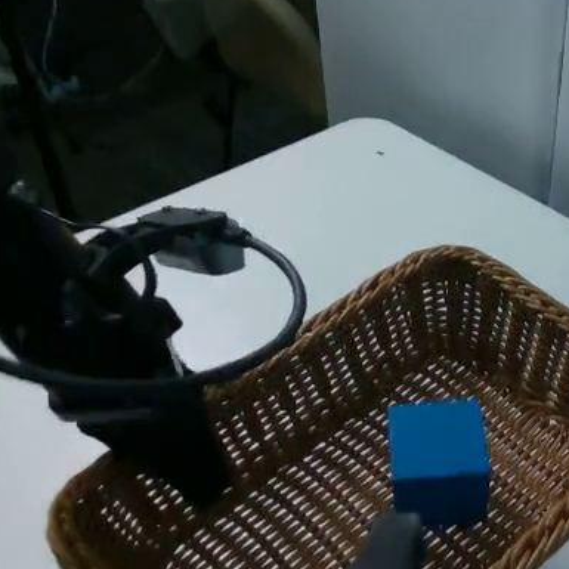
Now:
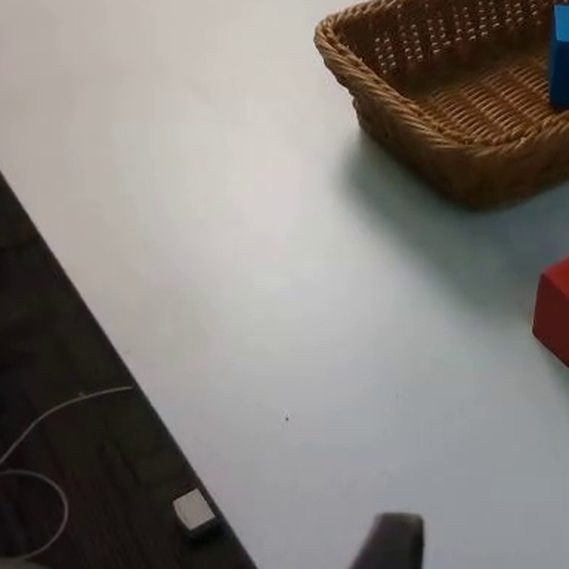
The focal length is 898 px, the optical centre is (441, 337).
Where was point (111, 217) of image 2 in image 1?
out of view
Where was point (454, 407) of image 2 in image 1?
out of view
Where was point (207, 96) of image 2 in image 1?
hidden
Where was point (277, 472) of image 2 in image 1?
out of view
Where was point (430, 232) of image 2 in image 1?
out of view
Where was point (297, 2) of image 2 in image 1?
hidden
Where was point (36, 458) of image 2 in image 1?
out of view
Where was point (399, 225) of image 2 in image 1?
out of view
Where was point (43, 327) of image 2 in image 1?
out of view
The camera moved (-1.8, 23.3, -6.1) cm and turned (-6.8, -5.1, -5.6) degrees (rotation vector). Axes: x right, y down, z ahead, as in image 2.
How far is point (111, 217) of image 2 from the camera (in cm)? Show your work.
Same point in image 1: out of view, so can't triangulate
Estimated depth ≈ 57.9 cm
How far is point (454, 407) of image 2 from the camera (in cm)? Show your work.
Same point in image 1: out of view, so can't triangulate
Estimated depth ≈ 48.3 cm
